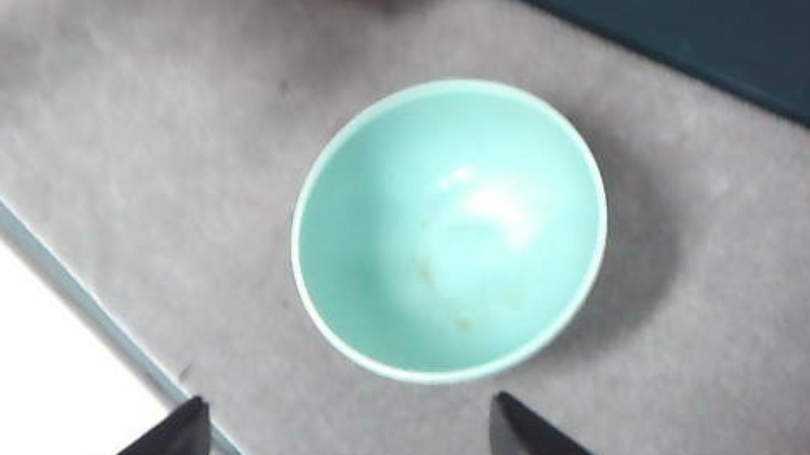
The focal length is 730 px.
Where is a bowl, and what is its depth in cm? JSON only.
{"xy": [451, 213], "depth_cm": 33.5}
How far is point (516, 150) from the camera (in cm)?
31.4
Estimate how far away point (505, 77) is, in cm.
34.8
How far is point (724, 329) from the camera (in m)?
0.279
